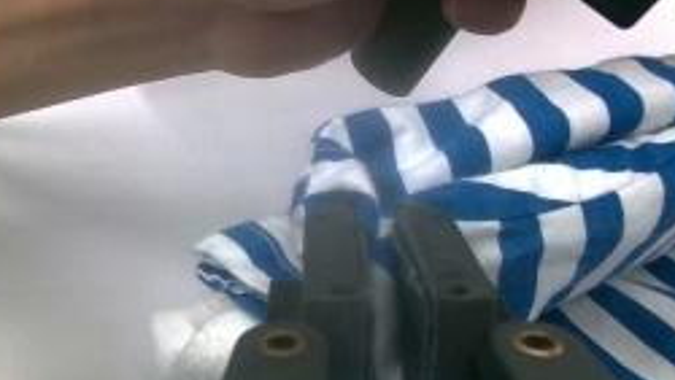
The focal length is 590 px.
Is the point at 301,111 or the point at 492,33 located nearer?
the point at 492,33

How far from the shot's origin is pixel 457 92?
0.293 metres

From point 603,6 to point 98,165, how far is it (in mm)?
210

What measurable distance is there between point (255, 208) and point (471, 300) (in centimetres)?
17.1

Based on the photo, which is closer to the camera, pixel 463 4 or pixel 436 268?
pixel 436 268

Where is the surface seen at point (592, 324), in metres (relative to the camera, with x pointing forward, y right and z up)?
(0.187, 0.081, -0.043)

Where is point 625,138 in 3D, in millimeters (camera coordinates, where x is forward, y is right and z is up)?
(143, 69, 12)

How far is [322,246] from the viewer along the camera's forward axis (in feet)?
0.301

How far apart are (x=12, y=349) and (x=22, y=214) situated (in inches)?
2.69

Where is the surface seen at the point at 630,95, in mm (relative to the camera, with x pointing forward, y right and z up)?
(138, 68, 22)

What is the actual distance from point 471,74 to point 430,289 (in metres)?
0.243

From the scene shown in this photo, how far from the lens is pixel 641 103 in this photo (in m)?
0.138

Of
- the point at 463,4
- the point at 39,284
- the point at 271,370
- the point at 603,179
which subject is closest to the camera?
the point at 271,370

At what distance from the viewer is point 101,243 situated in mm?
229

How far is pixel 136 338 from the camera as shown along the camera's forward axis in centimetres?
19.6

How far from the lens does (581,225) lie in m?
0.123

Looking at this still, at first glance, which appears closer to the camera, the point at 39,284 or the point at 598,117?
the point at 598,117

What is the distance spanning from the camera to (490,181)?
0.431 feet

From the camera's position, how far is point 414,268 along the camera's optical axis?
8.7 centimetres

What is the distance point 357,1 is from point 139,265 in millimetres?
126

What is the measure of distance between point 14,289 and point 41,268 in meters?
0.012

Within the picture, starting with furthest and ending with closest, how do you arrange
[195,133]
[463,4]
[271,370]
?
[195,133], [463,4], [271,370]

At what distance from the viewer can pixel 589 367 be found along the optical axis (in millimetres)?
67
